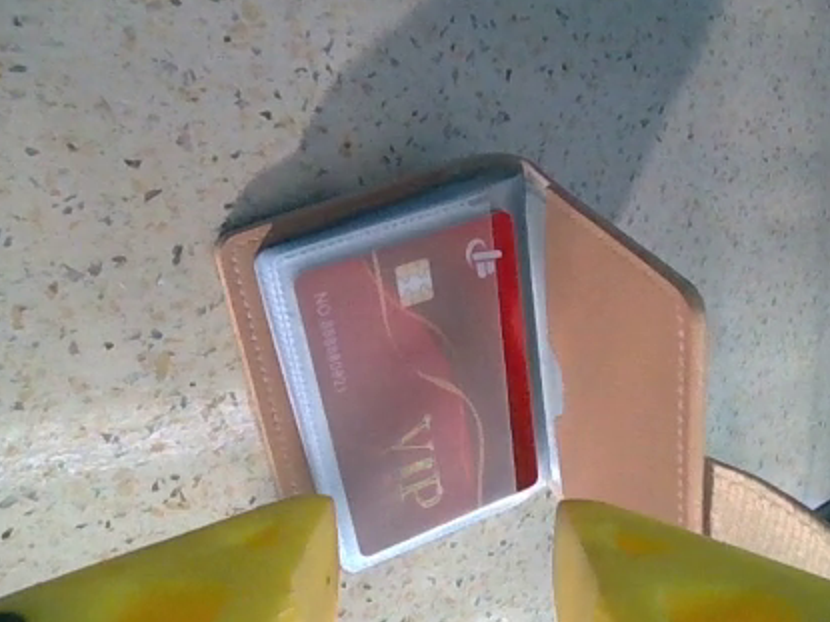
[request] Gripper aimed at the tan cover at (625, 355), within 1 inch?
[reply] nope
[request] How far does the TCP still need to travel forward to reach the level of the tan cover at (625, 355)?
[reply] 5.6 centimeters
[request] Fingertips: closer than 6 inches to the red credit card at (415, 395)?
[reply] yep
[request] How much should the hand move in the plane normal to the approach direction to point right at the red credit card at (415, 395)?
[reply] left by 0.7 centimeters, down by 4.0 centimeters
